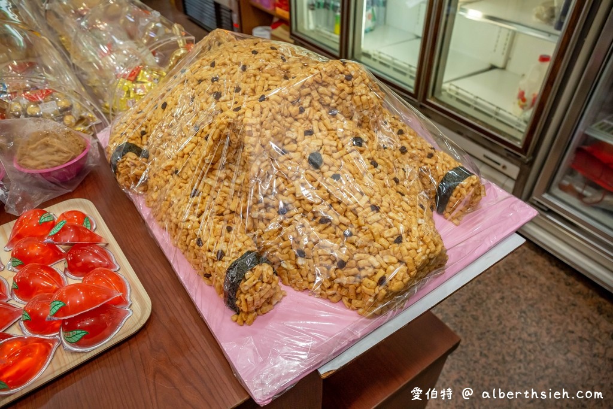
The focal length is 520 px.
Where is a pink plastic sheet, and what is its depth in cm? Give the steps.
Position in the image: (316, 317)
Opposite edges: (218, 341), (534, 215)
Size in pixels = sqrt((534 - 218)^2 + (341 - 215)^2) = 340 px
Physical size: about 53.2 cm
Depth = focal length * physical size / size in pixels = 520 * 53.2 / 340 = 81.4 cm
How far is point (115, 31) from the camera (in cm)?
147.7
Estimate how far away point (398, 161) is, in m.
0.910
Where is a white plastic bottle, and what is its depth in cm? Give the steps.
Position in the image: (531, 84)
Opposite edges: (518, 113), (545, 54)
Size in pixels = sqrt((545 - 518)^2 + (113 - 54)^2) = 65 px
Physical size: about 20.0 cm
Depth = focal length * physical size / size in pixels = 520 * 20.0 / 65 = 160.0 cm
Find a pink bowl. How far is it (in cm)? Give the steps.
Position in the image: (60, 169)
Opposite edges: (20, 171), (86, 161)
Size in pixels = sqrt((86 - 20)^2 + (171 - 161)^2) = 67 px
Physical size: about 13.8 cm
Depth = focal length * physical size / size in pixels = 520 * 13.8 / 67 = 107.1 cm
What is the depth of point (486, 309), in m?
1.471
